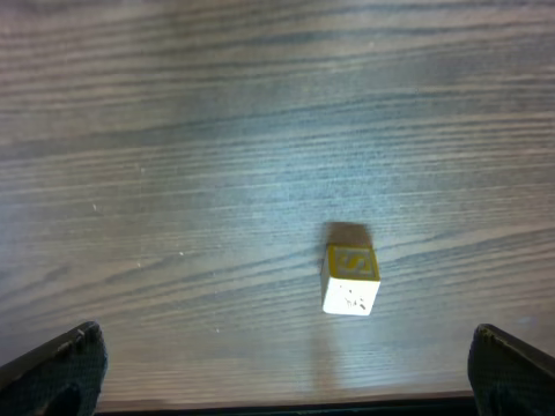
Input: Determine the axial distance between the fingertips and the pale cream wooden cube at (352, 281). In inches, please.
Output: Still 4.1 inches.
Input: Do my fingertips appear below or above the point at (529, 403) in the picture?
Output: In the picture, the fingertips are above the point at (529, 403).
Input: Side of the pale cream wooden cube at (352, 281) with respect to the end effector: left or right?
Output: The pale cream wooden cube at (352, 281)? right.
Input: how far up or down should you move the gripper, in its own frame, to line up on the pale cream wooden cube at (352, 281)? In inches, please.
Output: It's 2.2 inches down.
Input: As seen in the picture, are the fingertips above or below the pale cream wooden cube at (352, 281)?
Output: In the picture, the fingertips are below the pale cream wooden cube at (352, 281).
